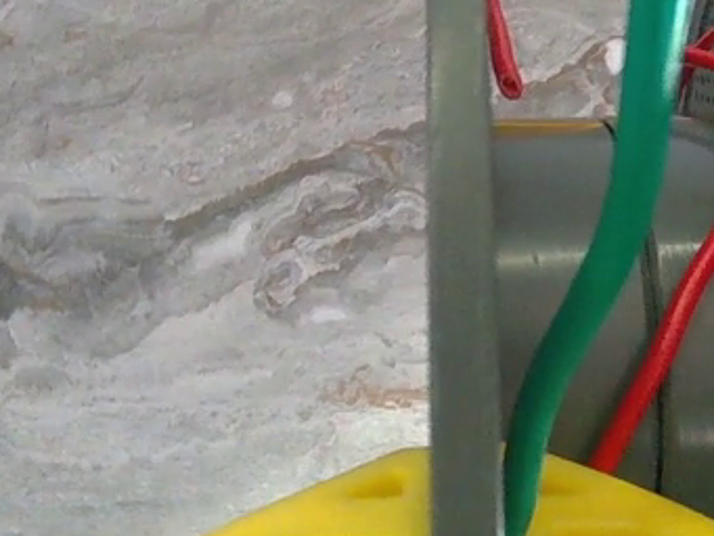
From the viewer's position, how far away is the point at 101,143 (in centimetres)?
45.0

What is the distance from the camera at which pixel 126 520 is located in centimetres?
42.2

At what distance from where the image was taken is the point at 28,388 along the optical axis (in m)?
0.439

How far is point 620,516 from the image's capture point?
73 mm

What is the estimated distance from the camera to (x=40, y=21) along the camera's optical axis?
465mm

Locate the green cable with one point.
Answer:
(654, 76)

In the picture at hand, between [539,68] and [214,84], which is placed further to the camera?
[214,84]

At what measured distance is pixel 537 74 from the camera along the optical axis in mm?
414

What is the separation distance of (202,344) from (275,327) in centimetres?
3.8

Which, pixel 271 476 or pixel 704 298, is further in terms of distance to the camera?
pixel 271 476

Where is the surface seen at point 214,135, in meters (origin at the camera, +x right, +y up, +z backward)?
(-0.075, 0.071, -0.440)

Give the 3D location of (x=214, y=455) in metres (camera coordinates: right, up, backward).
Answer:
(-0.068, -0.090, -0.419)

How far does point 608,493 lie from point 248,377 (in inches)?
13.91

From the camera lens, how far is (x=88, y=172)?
1.471 ft

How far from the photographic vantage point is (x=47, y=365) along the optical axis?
1.439ft

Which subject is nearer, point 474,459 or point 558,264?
point 474,459

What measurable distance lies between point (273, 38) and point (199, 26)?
0.042m

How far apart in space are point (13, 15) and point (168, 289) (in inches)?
7.26
